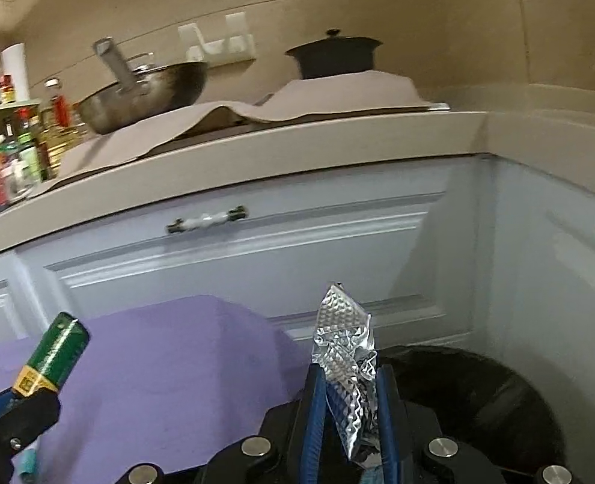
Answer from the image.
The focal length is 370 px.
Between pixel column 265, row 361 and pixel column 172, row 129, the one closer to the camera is pixel column 265, row 361.
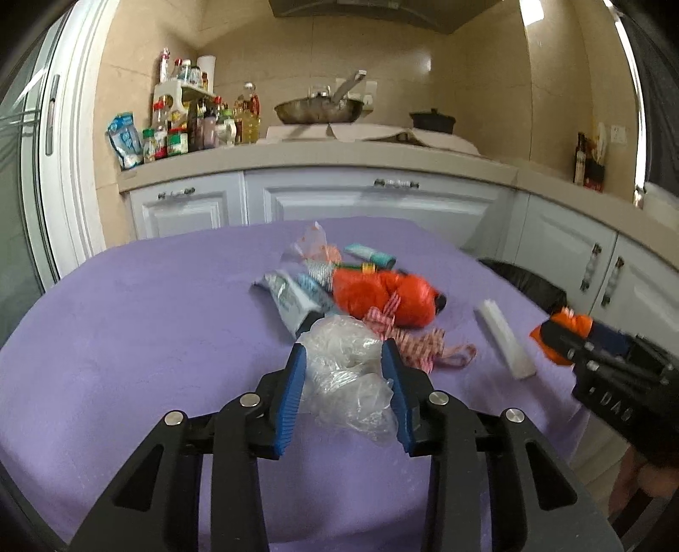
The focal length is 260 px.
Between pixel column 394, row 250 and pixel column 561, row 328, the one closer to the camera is pixel column 561, row 328.
